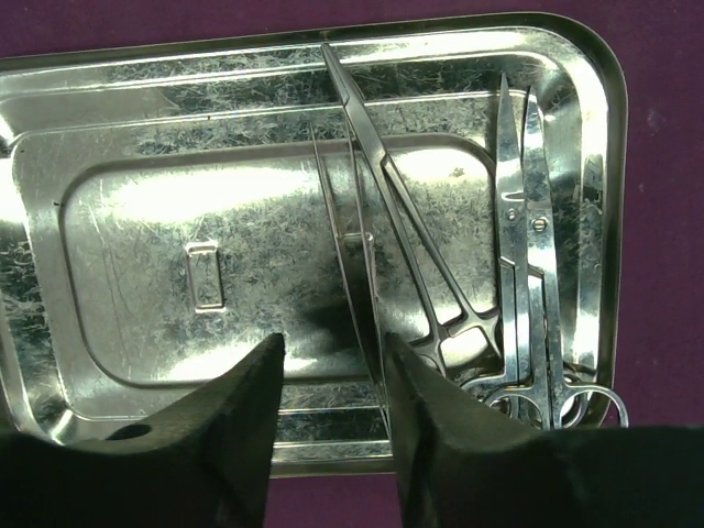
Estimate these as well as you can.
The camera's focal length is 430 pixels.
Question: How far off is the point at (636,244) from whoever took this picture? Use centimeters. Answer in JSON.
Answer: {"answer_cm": 15.7}

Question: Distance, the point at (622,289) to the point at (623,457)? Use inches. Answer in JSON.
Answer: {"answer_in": 5.9}

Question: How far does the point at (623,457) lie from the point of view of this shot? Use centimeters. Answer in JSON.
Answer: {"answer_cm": 3.2}

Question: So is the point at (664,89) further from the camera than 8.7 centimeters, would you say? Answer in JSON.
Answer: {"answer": true}

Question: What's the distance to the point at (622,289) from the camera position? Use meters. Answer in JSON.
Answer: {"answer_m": 0.161}

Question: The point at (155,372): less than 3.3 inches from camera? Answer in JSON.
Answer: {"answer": false}

